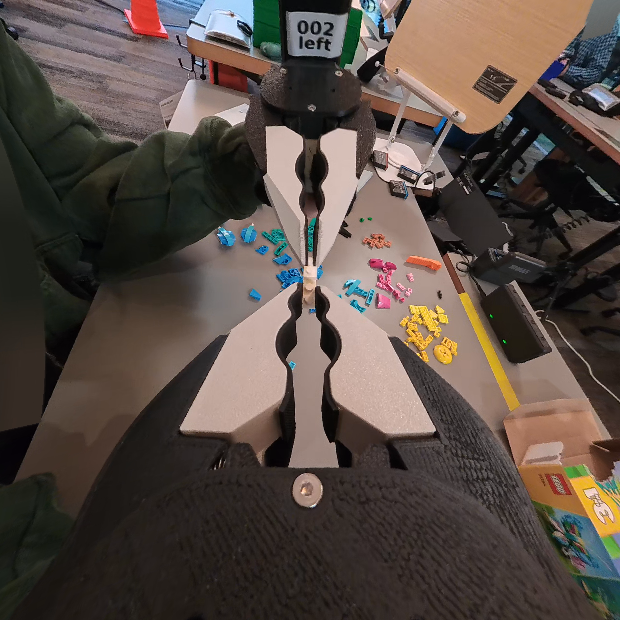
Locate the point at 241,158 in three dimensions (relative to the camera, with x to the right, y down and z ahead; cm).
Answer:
(-6.4, -14.3, 24.5)

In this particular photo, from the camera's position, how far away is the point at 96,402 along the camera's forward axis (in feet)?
0.876

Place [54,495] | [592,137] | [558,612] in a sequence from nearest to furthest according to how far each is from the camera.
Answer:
[558,612] < [54,495] < [592,137]

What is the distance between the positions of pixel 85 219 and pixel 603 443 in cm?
74.2

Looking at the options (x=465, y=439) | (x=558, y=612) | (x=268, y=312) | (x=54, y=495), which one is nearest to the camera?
(x=558, y=612)

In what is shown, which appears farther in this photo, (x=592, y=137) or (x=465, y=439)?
(x=592, y=137)

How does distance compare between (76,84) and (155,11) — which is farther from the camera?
(155,11)

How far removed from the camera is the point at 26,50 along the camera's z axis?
5.805ft

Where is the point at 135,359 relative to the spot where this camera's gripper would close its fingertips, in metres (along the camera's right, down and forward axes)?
(-0.200, 0.070, 0.145)

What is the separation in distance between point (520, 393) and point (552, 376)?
94 mm

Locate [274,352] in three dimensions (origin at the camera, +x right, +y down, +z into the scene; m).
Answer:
(-0.012, 0.015, 0.088)

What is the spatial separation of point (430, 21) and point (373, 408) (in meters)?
0.848

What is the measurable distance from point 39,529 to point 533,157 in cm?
464.0

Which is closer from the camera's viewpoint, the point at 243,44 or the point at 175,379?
the point at 175,379

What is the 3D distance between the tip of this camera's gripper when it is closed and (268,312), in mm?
49

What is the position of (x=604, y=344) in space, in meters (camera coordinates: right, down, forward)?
(1.891, 0.219, 1.671)

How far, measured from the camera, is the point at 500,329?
0.459 metres

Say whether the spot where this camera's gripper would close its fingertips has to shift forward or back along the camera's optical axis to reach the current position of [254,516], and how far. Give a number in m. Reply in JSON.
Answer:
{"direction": "back", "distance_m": 0.107}

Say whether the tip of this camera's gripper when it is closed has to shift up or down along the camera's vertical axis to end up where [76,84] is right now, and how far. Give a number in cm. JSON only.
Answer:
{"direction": "up", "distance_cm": 147.1}

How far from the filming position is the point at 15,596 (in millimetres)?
138

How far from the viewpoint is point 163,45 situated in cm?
236.6

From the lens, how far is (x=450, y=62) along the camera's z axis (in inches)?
21.71

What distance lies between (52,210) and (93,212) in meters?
0.034

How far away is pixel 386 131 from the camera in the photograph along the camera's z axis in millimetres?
831

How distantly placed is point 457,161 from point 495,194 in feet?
1.752

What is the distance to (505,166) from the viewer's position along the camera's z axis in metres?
2.078

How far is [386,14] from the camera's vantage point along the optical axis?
2.615 ft
